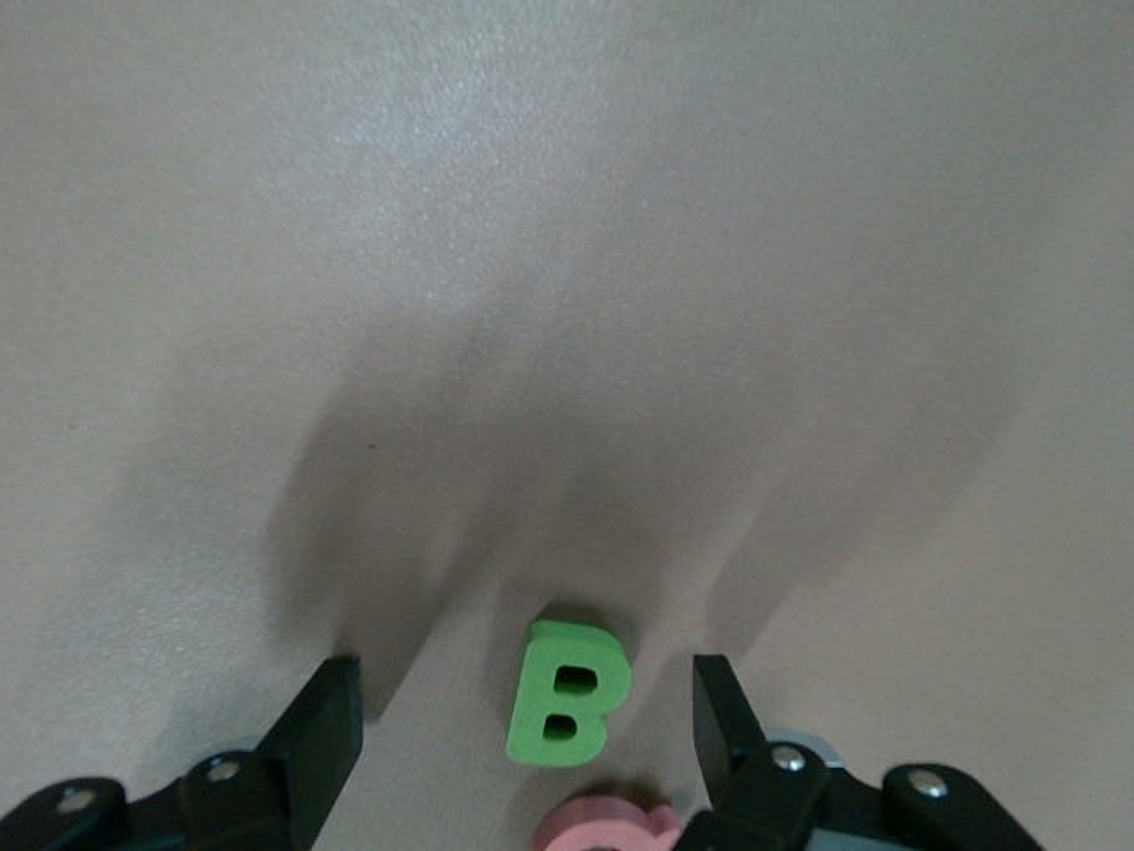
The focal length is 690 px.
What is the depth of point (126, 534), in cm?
13.8
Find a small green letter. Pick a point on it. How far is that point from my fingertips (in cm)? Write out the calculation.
Where the fingertips would meet: pixel (526, 678), depth ≈ 16.4 cm
Small green letter: pixel (576, 669), depth ≈ 15.6 cm
Ahead = object depth − fingertip depth = 15.6 − 16.4 = -0.8 cm
Right of the fingertips ≈ 1.2 cm
Down from the fingertips ≈ -0.5 cm
Total distance = √(ahead² + right² + down²) = √((-0.8)² + 1.2² + (-0.5)²) = 1.5 cm
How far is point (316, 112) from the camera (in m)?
0.129
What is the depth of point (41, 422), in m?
0.132
